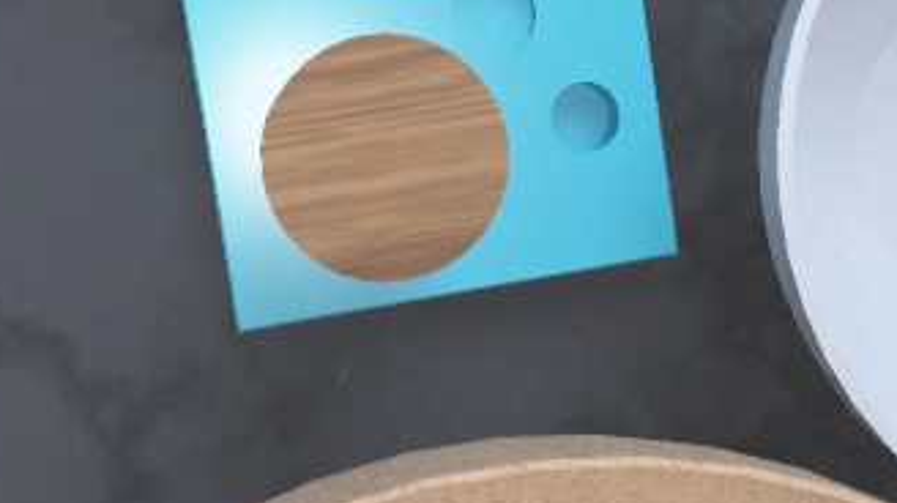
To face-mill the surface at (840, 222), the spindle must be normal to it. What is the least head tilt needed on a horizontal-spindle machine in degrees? 53 deg
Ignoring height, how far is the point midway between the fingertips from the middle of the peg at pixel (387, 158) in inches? 1.5 in
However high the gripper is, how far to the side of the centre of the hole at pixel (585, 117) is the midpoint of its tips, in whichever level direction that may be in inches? 2.4 in
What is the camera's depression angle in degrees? 80 deg
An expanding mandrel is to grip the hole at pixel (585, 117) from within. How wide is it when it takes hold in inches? 0.5 in
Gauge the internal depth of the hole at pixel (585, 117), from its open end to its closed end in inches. 0.3 in
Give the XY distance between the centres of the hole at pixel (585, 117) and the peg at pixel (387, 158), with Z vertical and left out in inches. 1.7 in
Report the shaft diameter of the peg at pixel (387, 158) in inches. 1.4 in
